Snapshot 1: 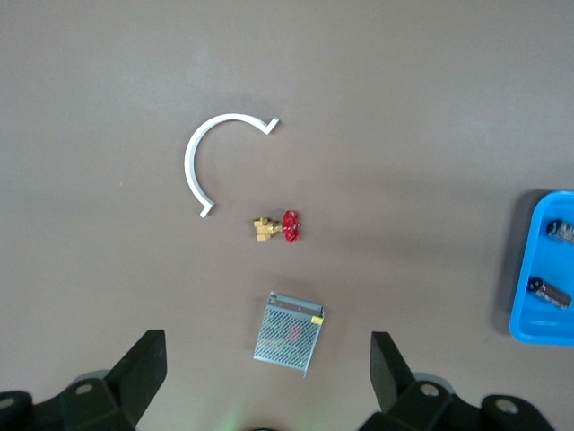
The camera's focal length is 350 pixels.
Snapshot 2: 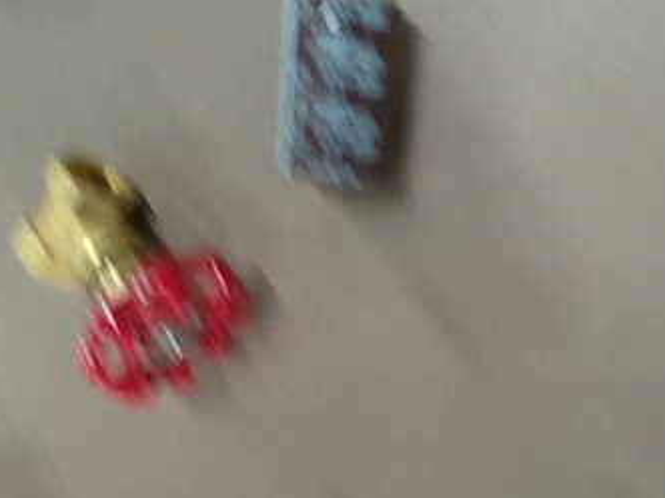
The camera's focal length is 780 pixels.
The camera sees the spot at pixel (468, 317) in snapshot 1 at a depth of 618 mm.
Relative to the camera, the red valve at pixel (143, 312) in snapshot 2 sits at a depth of 207 mm.
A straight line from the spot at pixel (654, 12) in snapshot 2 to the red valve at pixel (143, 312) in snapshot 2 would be 152 mm long.
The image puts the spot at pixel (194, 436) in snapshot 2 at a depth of 259 mm.
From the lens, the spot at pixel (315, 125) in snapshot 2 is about 201 mm away.
